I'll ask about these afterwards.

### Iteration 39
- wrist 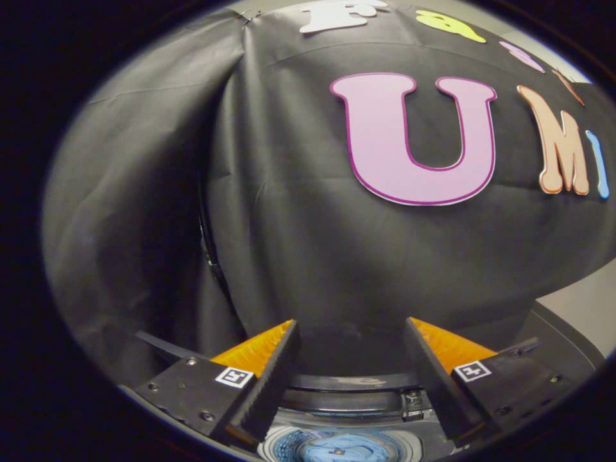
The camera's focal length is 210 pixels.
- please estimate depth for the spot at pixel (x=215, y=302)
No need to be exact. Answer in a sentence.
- The camera is 404 mm from the spot at pixel (x=215, y=302).
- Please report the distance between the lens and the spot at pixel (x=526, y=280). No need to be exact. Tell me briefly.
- Roughly 265 mm.
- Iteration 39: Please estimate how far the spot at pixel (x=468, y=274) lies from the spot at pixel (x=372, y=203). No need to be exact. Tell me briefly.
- Roughly 255 mm.

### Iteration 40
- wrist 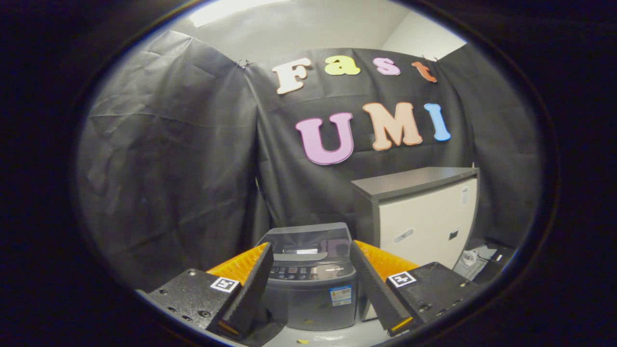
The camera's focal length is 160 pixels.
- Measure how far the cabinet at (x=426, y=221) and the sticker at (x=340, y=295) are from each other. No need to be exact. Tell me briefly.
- Just about 369 mm.
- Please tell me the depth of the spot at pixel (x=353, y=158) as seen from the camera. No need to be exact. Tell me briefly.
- Approximately 764 mm.
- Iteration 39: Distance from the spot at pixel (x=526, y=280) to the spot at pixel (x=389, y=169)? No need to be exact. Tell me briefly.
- ~434 mm
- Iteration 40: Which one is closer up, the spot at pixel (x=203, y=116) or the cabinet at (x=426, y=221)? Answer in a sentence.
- The cabinet at (x=426, y=221) is closer.
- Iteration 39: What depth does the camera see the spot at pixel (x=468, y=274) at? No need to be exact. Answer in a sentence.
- It's 317 mm away.
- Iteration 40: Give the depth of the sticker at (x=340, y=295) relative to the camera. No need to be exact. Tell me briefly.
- Somewhere near 371 mm.
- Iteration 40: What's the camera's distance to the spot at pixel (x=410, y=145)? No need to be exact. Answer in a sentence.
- The depth is 700 mm.
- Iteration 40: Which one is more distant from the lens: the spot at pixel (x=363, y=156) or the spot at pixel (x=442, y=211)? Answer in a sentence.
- The spot at pixel (x=363, y=156) is farther.
